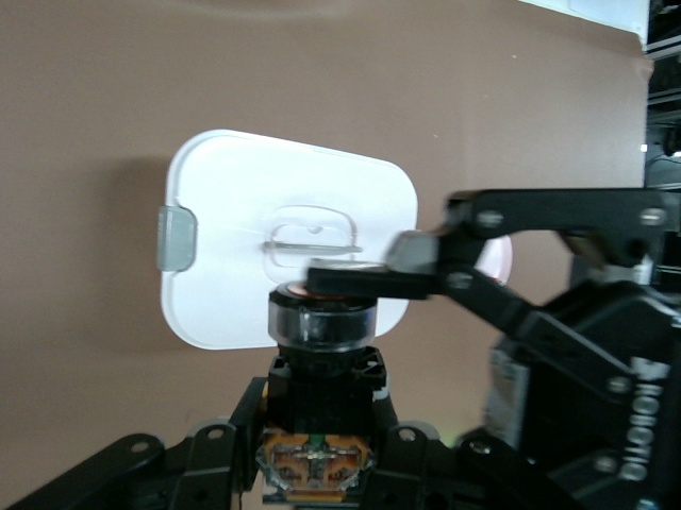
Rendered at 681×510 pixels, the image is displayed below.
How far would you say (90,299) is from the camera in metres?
0.510

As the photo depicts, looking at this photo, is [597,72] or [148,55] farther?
[597,72]

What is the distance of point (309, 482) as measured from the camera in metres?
0.130

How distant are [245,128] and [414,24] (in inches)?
14.85

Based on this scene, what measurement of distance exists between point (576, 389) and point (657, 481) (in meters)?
0.033

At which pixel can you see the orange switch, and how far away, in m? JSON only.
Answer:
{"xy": [320, 362], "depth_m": 0.131}

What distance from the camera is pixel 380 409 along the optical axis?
13.2 cm

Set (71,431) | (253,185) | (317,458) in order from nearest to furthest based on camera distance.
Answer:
(317,458), (253,185), (71,431)

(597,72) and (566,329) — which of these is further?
(597,72)

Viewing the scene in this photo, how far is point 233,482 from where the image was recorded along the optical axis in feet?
0.324

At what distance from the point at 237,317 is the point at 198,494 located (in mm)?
379

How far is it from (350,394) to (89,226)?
49.3cm

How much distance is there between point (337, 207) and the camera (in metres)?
0.506

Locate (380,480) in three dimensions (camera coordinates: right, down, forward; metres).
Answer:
(0.008, 0.049, 0.091)

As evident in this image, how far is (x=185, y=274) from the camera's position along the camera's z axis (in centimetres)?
41.9

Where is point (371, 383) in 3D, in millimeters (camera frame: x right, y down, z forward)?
(9, 40, 134)

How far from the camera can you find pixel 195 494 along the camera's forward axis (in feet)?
0.277

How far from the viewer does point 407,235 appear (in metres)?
0.153
